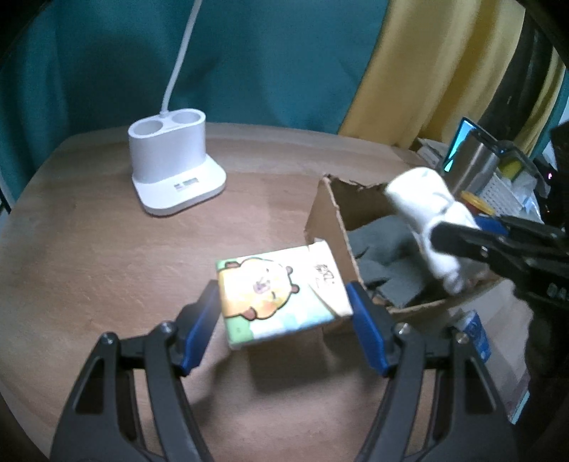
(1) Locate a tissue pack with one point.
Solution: column 281, row 289
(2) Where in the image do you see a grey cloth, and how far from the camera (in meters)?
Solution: column 384, row 249, 0.181 meters
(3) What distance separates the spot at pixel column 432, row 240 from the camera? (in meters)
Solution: 0.111 meters
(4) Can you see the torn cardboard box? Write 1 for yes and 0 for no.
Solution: 1
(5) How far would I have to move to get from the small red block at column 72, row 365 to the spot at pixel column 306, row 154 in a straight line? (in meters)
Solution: Small red block not found
